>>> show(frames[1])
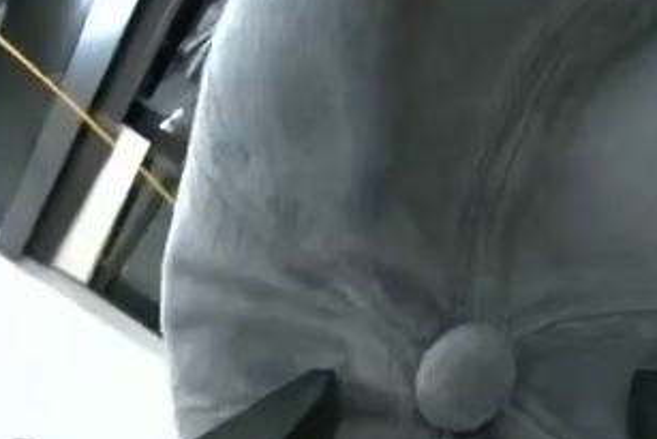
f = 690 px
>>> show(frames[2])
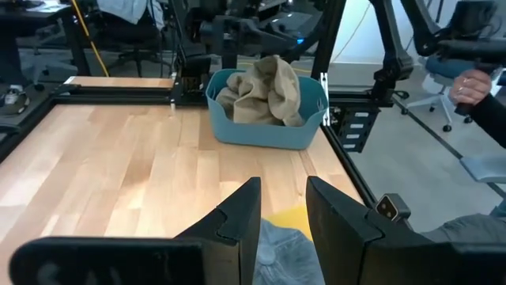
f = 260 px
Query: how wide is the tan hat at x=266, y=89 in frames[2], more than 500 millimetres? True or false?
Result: false
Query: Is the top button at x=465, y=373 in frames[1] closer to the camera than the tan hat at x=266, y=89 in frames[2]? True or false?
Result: true
